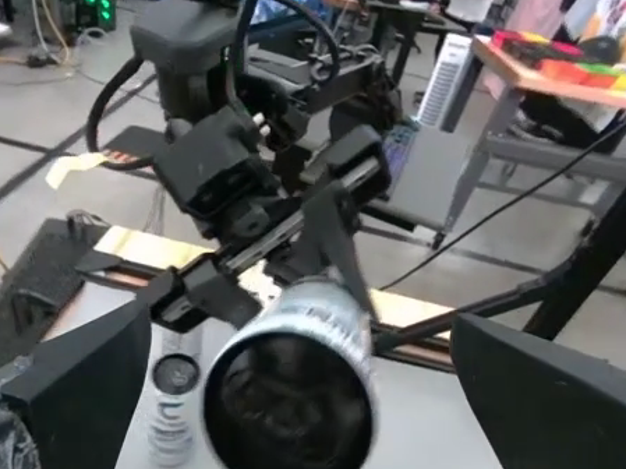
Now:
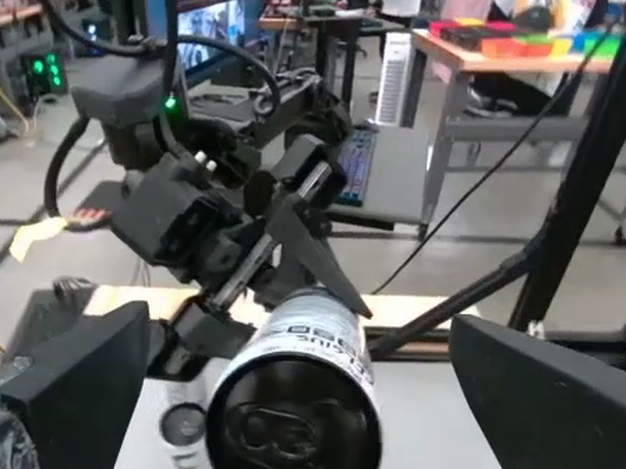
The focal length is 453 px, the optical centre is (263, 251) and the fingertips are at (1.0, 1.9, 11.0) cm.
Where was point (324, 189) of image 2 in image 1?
[366, 184]
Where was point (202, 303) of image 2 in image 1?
[217, 262]
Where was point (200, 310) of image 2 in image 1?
[213, 268]
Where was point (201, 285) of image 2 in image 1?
[221, 244]
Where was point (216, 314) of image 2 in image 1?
[227, 276]
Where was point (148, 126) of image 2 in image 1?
[202, 77]
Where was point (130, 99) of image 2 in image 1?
[189, 47]
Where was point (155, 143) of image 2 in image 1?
[205, 96]
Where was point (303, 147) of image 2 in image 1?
[358, 138]
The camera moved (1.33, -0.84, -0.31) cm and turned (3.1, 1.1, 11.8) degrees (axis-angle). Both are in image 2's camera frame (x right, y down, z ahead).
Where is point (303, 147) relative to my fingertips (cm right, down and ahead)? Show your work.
Match in image 1: (358, 138)
Lens distortion: small
Without the rotation = (358, 138) rotated by (-3.1, -1.1, -11.8) degrees = (326, 148)
Shift in x = 326 - 303 = 23 px
Pixels from centre = 326 - 263 = 63 px
Depth = (focal length · move right - pixels from centre · move ahead) / shift = (453 · 1.33 - 63 · (-0.31)) / 23 = (602.49 - (-19.53)) / 23 = 622.02 / 23 = 27.0 cm
Right of the camera = (x - centre x) · depth / focal length = (303 - 263) · 27.0 / 453 = 2.4 cm
Down from the camera = (y - centre y) · depth / focal length = (147 - 251) · 27.0 / 453 = -6.2 cm
From the fingertips = (right, down, depth) - fingertips = (2.4, -6.2, 27.0) - (1.0, 1.9, 11.0) = (1.4, -8.1, 16.0) cm
If I closed now, would that point be between the fingertips? no
